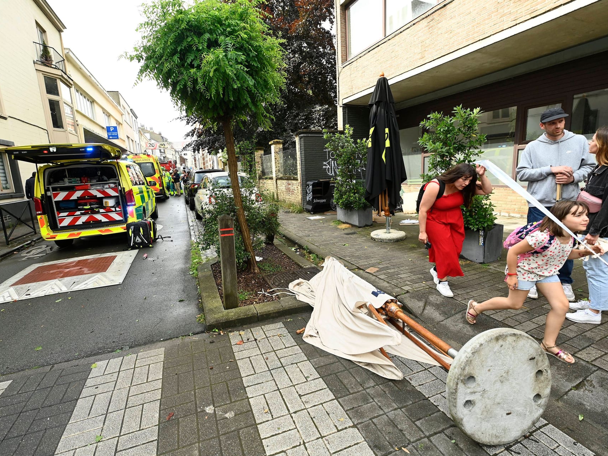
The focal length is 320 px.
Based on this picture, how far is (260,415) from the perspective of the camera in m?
2.28

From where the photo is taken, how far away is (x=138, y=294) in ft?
15.7

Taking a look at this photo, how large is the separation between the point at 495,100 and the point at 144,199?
30.9 feet

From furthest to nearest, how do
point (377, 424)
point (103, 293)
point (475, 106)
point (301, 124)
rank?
1. point (301, 124)
2. point (475, 106)
3. point (103, 293)
4. point (377, 424)

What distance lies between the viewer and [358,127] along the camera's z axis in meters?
11.5

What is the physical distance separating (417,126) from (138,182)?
28.5ft

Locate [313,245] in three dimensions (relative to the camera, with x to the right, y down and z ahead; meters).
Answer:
(0.21, 0.37, 6.64)

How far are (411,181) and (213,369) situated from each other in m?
9.57

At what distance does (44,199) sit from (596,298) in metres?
9.37

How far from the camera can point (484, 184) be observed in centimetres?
368

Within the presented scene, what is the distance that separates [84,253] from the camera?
7.19 metres

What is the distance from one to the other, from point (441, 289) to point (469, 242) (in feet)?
5.21

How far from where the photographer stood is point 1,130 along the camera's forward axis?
36.1 feet

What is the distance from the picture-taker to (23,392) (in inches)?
106

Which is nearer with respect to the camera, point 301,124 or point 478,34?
point 478,34

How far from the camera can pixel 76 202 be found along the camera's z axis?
7.35m

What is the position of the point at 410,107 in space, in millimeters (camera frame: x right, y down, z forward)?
(3603, -4085, 10799)

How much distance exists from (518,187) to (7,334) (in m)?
5.31

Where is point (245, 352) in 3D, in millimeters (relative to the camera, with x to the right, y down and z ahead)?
(-547, 1181, 3066)

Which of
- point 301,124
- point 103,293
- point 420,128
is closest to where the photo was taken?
point 103,293

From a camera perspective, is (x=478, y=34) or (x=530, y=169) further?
(x=478, y=34)

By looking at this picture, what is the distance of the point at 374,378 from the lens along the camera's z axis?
2626 mm

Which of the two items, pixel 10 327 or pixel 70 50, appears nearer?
pixel 10 327
